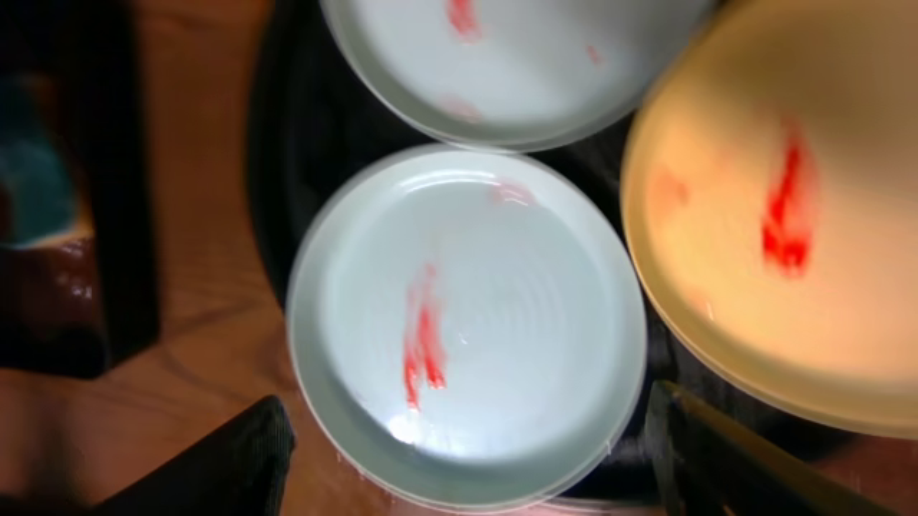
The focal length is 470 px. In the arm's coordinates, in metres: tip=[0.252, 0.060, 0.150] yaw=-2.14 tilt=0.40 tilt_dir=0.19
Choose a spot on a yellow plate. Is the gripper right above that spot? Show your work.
Yellow plate: at (776, 215)
Going straight down, the gripper lands at: (541, 281)
Error right in the image ≈ 0.106 m
Error up in the image ≈ 0.037 m
Image right, in the arm's axes = (cos(yaw), sin(yaw)) = (cos(-2.14), sin(-2.14)) = (-0.539, -0.842)
Image up, in the arm's axes = (-sin(yaw), cos(yaw)) = (0.842, -0.539)
Move = error right × image right + error up × image up = 0.106 × (-0.539, -0.842) + 0.037 × (0.842, -0.539) = (-0.026, -0.109) m
Goal = tip + move = (0.252, 0.060) + (-0.026, -0.109) = (0.226, -0.049) m
Length of the move = √((-0.026)² + (-0.109)²) = 0.112 m
Lined up (within 0.02 m)? 0.112 ≥ 0.02, so no
